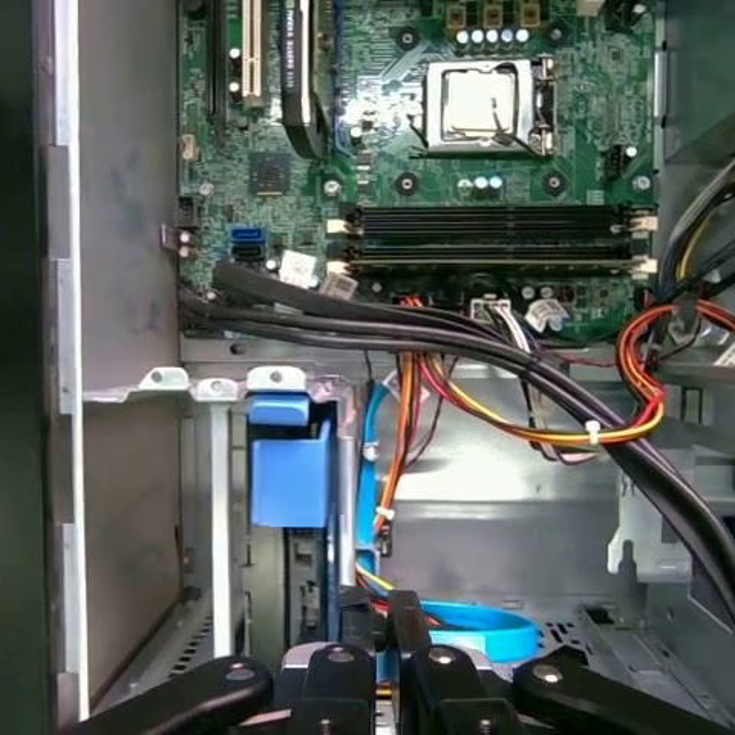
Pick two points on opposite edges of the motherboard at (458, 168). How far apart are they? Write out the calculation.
Real span ≈ 24.4 cm
Endpoints: (180, 164), (655, 171)
Apparent span = √((655 − 180)² + (171 − 164)²) = 475 px
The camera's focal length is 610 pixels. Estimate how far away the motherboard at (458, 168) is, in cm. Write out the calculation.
Distance = focal length × real span / apparent span = 610 × 24.4 / 475 = 31.3 cm
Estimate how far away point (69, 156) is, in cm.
17.1
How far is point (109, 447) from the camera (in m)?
0.248
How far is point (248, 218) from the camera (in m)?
0.318
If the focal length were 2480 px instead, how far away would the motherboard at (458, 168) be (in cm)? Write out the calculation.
Distance = focal length × real span / apparent span = 2480 × 24.4 / 475 = 127.4 cm
